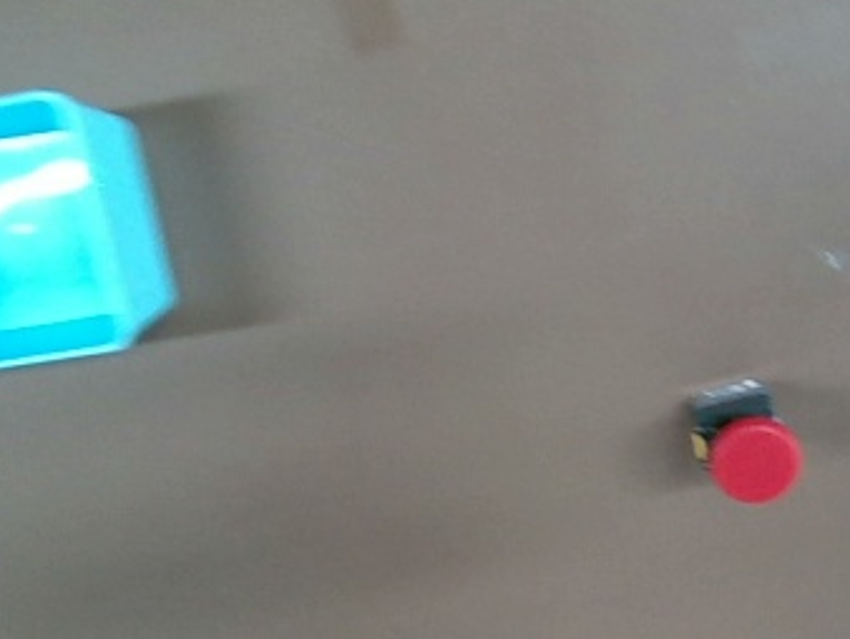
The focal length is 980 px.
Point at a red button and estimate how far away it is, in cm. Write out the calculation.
Position in the image: (755, 461)
Opposite edges: (710, 460), (803, 460)
Span in the image = 803 - 710 = 93 px
Actual span ≈ 4.0 cm
Distance from the camera = focal length · actual span / span in the image = 980 · 4.0 / 93 = 42.2 cm
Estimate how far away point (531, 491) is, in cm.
50.6
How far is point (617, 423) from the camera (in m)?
0.495
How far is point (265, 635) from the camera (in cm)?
53.3
